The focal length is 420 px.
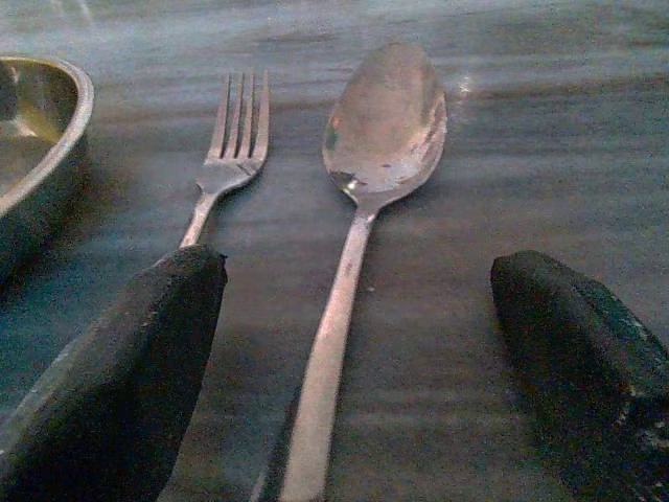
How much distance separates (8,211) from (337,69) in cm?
13.1

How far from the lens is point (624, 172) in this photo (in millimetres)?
121

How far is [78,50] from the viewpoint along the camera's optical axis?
0.788 ft

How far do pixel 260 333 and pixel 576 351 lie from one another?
0.064m

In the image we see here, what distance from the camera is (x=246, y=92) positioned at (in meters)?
0.176

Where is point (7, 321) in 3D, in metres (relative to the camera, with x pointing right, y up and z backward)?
(-0.085, -0.020, -0.108)

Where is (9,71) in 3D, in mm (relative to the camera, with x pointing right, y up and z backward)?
(-117, 62, -151)

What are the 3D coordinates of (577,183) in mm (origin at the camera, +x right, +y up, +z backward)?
(70, 18, -120)

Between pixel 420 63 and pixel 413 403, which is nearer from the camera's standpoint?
pixel 413 403

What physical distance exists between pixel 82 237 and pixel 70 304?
0.026m

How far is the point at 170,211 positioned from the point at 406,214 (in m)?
0.072

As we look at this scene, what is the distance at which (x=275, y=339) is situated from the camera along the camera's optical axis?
0.317 feet

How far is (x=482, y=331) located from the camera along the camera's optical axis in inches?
3.69

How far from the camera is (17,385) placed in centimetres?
9.6

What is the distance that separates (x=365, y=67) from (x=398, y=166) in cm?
4.4

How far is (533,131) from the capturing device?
13.7cm

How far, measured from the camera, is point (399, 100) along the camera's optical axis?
0.450 feet

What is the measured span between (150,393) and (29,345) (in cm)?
6.3

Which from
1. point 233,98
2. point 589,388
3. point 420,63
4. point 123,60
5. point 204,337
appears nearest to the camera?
point 589,388

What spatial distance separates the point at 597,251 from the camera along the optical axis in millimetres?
103

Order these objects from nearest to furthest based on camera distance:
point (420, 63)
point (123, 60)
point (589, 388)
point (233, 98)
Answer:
point (589, 388) < point (420, 63) < point (233, 98) < point (123, 60)

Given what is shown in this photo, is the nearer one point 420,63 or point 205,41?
point 420,63

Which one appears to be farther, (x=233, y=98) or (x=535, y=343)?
(x=233, y=98)
